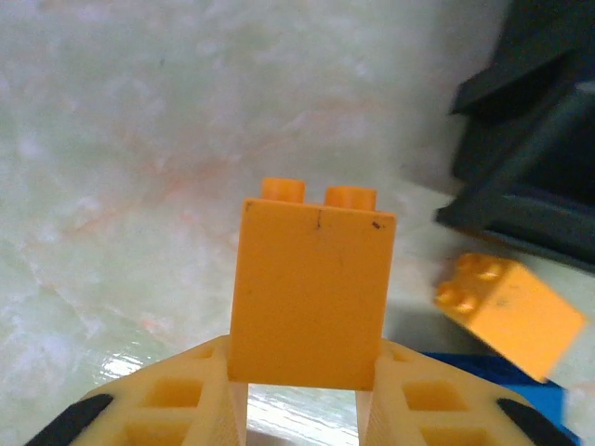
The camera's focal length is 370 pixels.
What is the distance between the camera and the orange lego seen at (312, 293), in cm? The camera is 7.6 cm from the orange lego seen at (312, 293).
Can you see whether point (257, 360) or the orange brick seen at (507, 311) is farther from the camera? The orange brick seen at (507, 311) is further away.
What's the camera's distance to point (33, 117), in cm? 15.3 cm or so.
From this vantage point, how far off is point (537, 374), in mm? The camera is 141 mm from point (537, 374).
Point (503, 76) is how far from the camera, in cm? Roughly 12.5 cm from the viewpoint.
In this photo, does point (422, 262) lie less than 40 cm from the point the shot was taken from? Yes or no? yes
